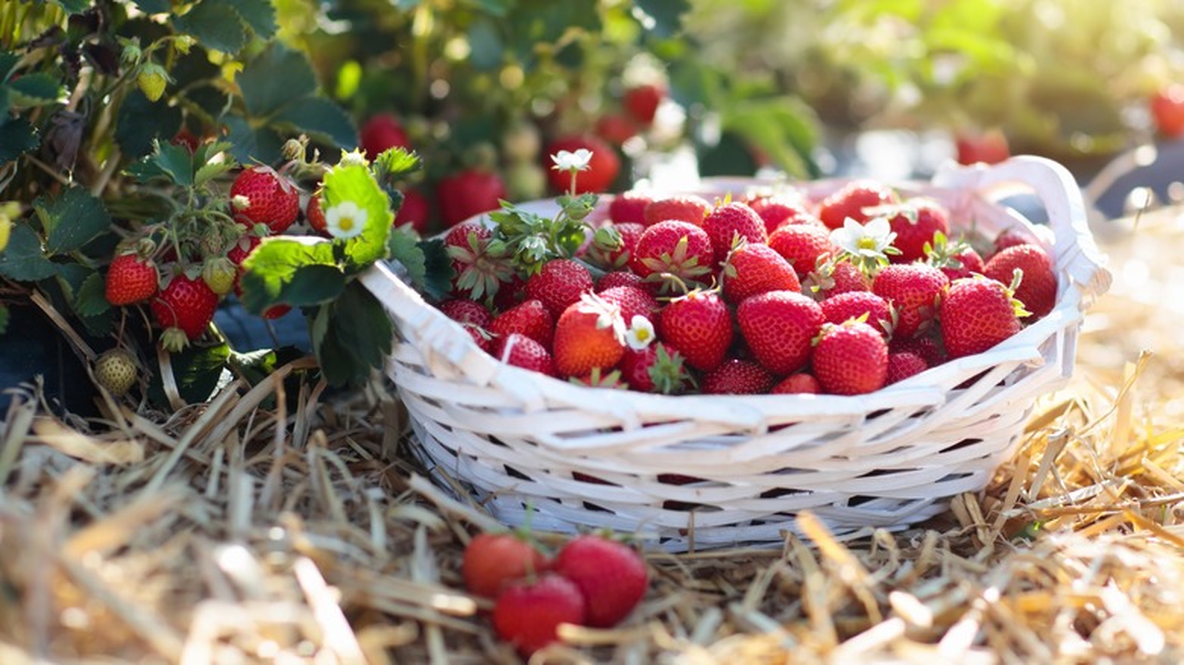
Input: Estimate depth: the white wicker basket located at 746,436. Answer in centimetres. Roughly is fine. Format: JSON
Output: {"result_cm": 80}
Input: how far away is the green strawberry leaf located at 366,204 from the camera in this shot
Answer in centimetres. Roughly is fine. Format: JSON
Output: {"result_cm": 83}
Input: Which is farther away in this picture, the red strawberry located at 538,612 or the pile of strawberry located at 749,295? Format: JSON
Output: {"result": "pile of strawberry"}
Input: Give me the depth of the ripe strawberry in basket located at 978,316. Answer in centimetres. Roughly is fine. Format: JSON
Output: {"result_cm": 86}
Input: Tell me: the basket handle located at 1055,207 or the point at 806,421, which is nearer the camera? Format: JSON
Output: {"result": "point at 806,421"}
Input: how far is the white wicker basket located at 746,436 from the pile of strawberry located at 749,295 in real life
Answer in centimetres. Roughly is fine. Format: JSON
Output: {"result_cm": 10}
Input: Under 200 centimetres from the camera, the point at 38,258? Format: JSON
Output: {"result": true}
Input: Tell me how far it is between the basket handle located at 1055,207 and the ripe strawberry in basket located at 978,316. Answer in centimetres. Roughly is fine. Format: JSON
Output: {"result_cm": 13}
